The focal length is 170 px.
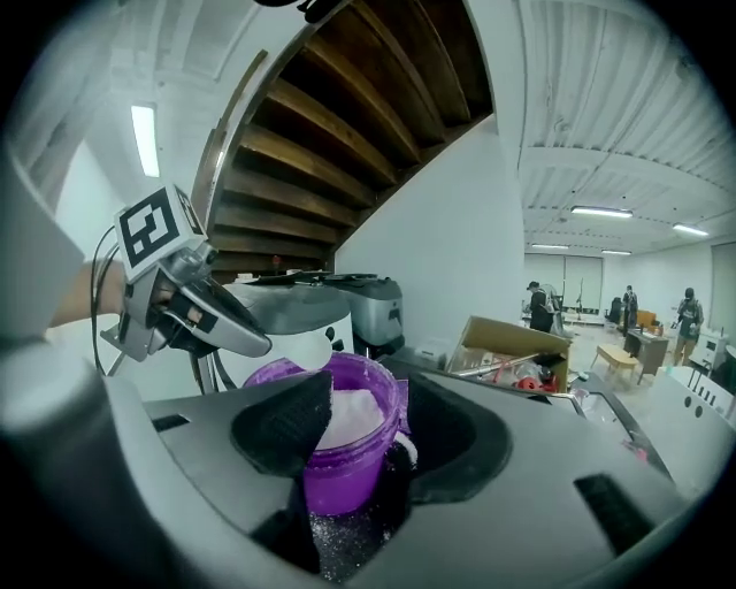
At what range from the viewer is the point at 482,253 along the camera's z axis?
1.161 metres

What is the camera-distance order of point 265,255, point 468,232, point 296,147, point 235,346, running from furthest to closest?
point 265,255, point 468,232, point 296,147, point 235,346

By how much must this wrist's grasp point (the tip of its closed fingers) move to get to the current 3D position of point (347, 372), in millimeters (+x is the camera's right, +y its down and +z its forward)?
(-24, 72, 139)

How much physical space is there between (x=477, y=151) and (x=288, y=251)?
1.909m

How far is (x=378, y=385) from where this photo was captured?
0.688 ft

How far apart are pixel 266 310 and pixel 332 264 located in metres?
1.587

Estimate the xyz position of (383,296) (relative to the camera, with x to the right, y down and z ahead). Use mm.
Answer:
(96, 46, 1112)

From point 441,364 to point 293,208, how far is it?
1482 millimetres

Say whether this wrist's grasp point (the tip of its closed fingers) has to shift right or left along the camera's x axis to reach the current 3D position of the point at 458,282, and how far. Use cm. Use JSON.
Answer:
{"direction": "right", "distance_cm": 71.7}

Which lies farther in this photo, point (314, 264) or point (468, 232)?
point (314, 264)

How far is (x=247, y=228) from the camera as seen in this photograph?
1.104m

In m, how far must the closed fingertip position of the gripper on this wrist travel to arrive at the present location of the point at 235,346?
0.124

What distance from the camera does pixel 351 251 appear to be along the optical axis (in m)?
1.811

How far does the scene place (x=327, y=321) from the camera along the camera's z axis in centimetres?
58.5

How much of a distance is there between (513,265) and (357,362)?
1.396 metres

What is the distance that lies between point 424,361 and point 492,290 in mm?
766

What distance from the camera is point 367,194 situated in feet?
4.746

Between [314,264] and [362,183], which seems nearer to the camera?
[362,183]

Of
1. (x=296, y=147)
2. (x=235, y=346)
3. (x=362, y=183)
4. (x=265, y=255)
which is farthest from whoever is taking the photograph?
(x=265, y=255)

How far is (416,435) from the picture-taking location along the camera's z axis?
7.7 cm

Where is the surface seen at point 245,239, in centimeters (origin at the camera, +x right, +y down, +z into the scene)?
(-104.1, -41.6, 126.2)

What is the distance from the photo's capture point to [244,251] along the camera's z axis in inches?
50.51

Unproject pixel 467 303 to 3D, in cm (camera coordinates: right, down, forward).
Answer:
(78.3, 11.2, 126.5)

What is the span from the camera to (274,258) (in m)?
1.419

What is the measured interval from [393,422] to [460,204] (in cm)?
148.7

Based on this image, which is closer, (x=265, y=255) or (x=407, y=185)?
(x=407, y=185)

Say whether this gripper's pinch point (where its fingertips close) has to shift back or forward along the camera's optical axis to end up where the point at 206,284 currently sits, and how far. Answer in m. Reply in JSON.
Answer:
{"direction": "forward", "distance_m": 0.040}
